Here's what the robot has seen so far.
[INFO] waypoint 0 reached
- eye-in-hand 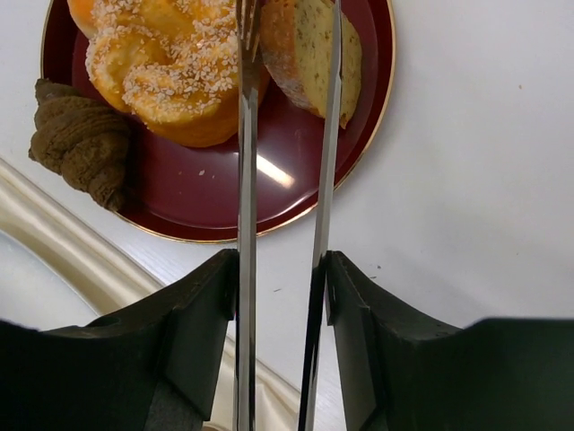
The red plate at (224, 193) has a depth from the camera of 31 cm.
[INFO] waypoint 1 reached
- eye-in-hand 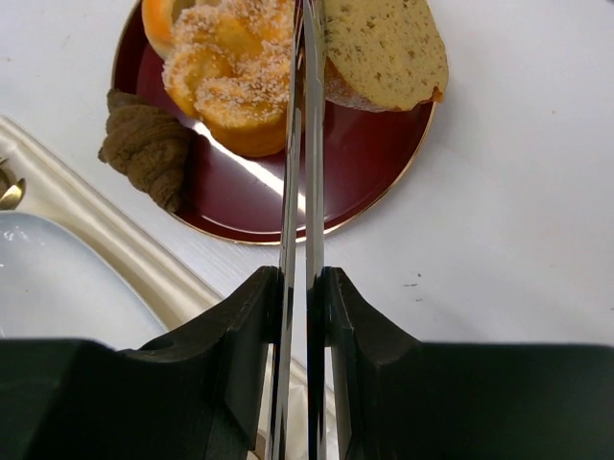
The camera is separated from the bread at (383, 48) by 21 cm.
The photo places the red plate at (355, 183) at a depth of 34 cm.
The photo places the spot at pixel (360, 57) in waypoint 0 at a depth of 28 cm.
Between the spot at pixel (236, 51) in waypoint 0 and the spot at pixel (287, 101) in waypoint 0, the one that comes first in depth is the spot at pixel (236, 51) in waypoint 0.
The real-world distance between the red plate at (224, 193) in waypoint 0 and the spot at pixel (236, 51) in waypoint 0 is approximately 12 cm.
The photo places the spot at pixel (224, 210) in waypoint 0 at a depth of 31 cm.
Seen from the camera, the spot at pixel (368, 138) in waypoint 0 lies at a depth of 27 cm.
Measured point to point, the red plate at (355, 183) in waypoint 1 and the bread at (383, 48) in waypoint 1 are 14 cm apart.
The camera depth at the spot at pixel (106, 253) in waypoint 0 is 32 cm.
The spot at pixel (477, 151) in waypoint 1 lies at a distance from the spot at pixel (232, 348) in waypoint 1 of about 31 cm.
